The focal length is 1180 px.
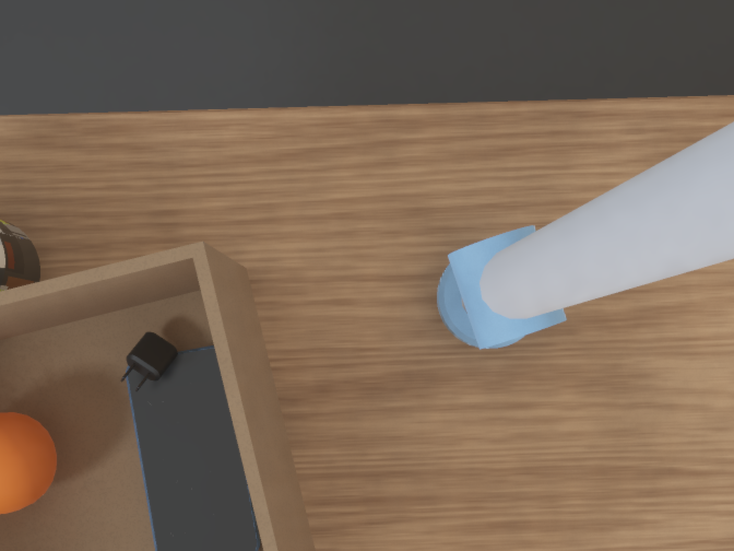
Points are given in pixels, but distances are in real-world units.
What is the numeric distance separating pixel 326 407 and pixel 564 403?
0.181 m

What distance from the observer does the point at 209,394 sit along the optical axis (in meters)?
0.885

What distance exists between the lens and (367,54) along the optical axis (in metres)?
1.539

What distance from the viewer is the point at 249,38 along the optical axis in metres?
1.542

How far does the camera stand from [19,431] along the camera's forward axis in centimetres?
83.2

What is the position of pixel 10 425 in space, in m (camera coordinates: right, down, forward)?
(-0.250, 0.105, 0.833)

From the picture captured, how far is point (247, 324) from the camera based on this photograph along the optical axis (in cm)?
80.8

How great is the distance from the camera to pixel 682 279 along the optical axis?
89.7 cm

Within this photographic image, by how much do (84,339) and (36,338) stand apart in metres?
0.036

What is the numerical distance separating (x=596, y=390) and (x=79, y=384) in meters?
0.392

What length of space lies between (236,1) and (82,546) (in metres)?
0.866

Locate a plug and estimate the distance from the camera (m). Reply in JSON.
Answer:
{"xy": [151, 358], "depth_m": 0.863}

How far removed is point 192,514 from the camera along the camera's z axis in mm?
879

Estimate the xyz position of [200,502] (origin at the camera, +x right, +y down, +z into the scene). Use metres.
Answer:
(-0.124, 0.169, 0.879)

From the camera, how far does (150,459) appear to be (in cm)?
88.2
